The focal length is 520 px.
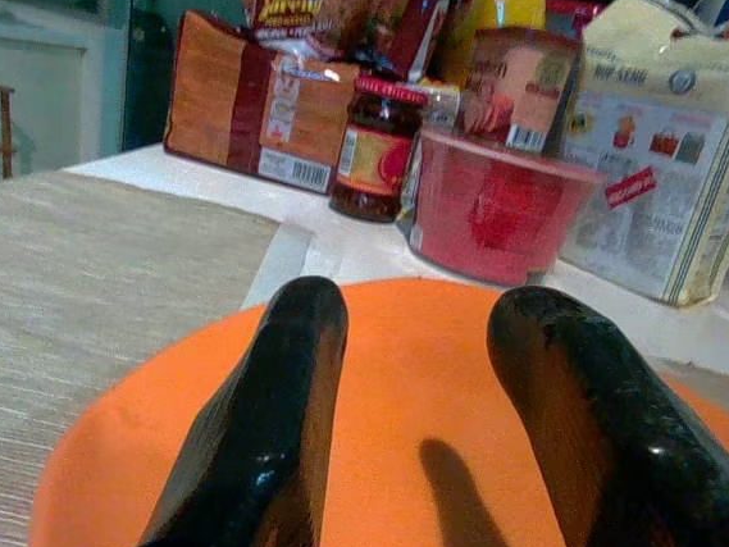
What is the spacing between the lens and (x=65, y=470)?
107mm

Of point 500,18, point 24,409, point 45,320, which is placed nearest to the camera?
point 24,409

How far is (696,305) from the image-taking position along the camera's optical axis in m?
0.40

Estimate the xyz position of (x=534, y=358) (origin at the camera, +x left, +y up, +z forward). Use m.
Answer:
(-0.028, -0.014, 0.084)

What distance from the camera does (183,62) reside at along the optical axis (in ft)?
1.46

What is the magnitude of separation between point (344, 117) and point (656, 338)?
11.52 inches

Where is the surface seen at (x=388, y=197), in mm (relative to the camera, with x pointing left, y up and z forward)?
(-20, 62, 417)

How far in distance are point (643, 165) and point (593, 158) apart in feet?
0.14

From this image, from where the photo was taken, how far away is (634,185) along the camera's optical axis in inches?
15.07

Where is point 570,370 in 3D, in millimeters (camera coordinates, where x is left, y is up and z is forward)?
(-29, -14, 71)

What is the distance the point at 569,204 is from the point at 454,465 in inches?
8.47

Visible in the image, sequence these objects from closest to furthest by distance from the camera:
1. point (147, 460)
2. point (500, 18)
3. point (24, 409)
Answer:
point (147, 460), point (24, 409), point (500, 18)

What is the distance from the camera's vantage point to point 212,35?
1.420 ft

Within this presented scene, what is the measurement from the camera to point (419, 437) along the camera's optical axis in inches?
6.32

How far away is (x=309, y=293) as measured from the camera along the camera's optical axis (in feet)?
0.29

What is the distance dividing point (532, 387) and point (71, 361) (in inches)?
5.61

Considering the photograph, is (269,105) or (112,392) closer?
(112,392)

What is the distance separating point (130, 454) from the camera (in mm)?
118

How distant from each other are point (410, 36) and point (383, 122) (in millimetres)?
85

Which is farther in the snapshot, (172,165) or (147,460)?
(172,165)

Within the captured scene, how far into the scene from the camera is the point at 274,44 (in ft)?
1.41

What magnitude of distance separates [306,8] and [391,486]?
1.319 feet

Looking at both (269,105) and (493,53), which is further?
(269,105)
